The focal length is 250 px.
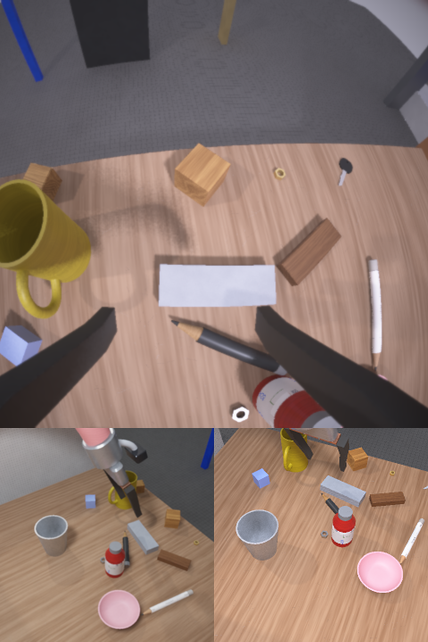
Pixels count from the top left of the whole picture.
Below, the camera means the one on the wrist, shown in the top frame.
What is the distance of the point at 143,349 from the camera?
0.217 m

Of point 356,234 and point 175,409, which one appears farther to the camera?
point 356,234

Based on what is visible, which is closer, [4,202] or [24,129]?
[4,202]

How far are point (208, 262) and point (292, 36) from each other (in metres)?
2.617

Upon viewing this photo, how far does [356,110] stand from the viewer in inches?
66.50

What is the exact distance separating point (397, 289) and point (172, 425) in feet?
1.106

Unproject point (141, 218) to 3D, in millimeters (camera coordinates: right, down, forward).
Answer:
(-78, 4, 263)

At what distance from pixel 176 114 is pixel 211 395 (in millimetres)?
1391

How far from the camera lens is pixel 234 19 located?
1922mm

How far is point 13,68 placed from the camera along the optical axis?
4.444ft

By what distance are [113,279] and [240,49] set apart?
204.8 centimetres

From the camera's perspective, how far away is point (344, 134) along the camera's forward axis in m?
1.547

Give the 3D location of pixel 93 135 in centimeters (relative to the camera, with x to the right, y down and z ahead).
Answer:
(-66.2, -44.2, 122.8)

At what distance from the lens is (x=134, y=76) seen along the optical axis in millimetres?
1432

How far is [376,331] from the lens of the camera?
0.249 metres

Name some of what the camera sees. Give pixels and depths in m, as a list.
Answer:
- marker (232, 348): 0.216 m
- nut (241, 416): 0.202 m
- mug (18, 232): 0.186 m
- cube (201, 174): 0.246 m
- block (216, 286): 0.231 m
- bottle (289, 405): 0.155 m

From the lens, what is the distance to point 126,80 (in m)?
1.408

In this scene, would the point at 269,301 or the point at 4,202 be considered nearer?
the point at 4,202
